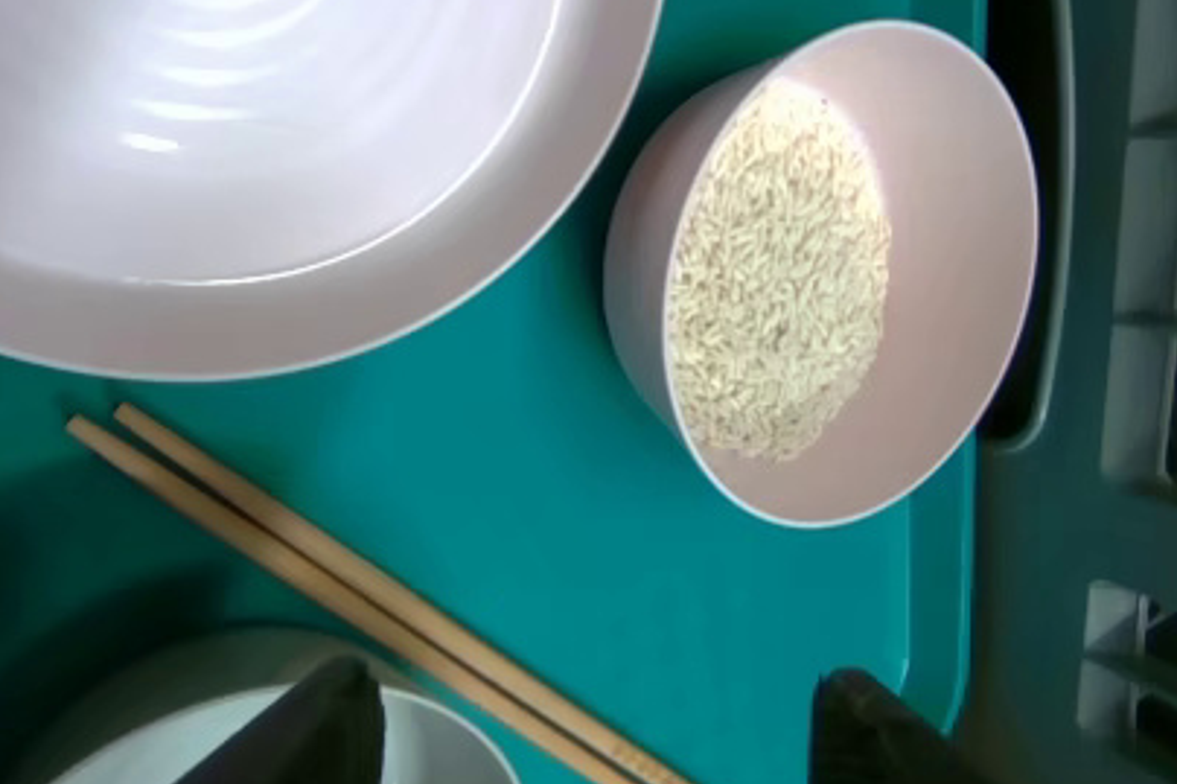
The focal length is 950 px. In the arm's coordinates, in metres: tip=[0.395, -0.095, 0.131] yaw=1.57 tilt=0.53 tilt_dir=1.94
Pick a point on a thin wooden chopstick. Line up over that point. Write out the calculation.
Thin wooden chopstick: at (243, 496)
Going straight down, the gripper lands at: (300, 376)
Error right in the image ≈ -0.015 m
Error up in the image ≈ -0.024 m
Image right, in the arm's axes = (cos(yaw), sin(yaw)) = (cos(1.57), sin(1.57)) = (0.001, 1.000)
Image up, in the arm's axes = (-sin(yaw), cos(yaw)) = (-1.000, 0.001)
Move = error right × image right + error up × image up = -0.015 × (0.001, 1.000) + (-0.024) × (-1.000, 0.001) = (0.024, -0.015) m
New position = tip + move = (0.395, -0.095) + (0.024, -0.015) = (0.419, -0.110) m
Length of the move = √(0.024² + (-0.015)²) = 0.028 m
Lined up to begin with (within 0.02 m)? 0.028 ≥ 0.02, so no
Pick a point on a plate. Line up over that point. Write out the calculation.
Plate: at (161, 103)
Going straight down, the gripper lands at: (300, 376)
Error right in the image ≈ -0.023 m
Error up in the image ≈ 0.058 m
Image right, in the arm's axes = (cos(yaw), sin(yaw)) = (cos(1.57), sin(1.57)) = (0.001, 1.000)
Image up, in the arm's axes = (-sin(yaw), cos(yaw)) = (-1.000, 0.001)
Move = error right × image right + error up × image up = -0.023 × (0.001, 1.000) + 0.058 × (-1.000, 0.001) = (-0.058, -0.023) m
New position = tip + move = (0.395, -0.095) + (-0.058, -0.023) = (0.337, -0.118) m
Length of the move = √((-0.058)² + (-0.023)²) = 0.062 m
Lined up to begin with (within 0.02 m)? 0.062 ≥ 0.02, so no
